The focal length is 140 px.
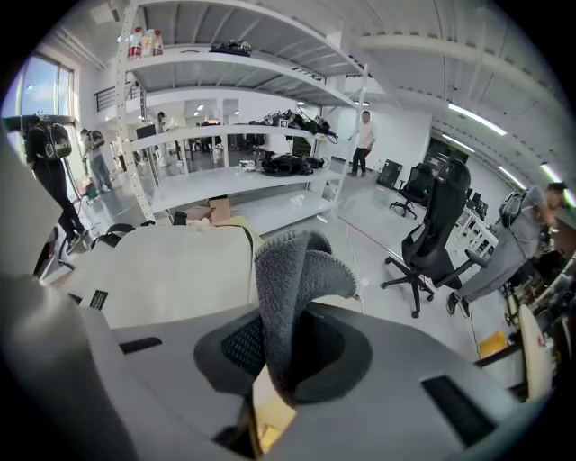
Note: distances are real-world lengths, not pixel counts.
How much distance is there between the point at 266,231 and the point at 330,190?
1494 millimetres

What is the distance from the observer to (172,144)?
9.368ft

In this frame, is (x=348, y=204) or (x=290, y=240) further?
(x=348, y=204)

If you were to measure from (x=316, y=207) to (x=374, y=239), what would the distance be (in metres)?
0.898

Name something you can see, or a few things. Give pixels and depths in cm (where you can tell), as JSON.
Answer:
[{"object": "backpack", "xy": [59, 141]}, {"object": "grey-purple cloth", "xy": [289, 288], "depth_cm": 7.2}]

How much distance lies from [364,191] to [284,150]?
2.513 m

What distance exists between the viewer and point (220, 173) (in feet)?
3.519

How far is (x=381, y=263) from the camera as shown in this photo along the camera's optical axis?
51.47 inches

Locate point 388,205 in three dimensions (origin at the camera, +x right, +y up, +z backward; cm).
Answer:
(228.1, 62.9, -262.1)

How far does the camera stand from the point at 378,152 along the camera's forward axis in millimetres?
3617

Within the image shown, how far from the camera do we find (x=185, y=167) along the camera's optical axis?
5.799 ft

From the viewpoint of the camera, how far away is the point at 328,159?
182.6 cm

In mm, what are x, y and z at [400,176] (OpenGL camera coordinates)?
(3628, 1810, -3402)

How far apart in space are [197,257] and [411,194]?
367.1 cm

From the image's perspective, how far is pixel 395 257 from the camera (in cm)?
140.5

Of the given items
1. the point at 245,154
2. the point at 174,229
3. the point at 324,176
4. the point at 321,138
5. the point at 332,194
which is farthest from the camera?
the point at 245,154

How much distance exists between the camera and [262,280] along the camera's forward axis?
0.075 m
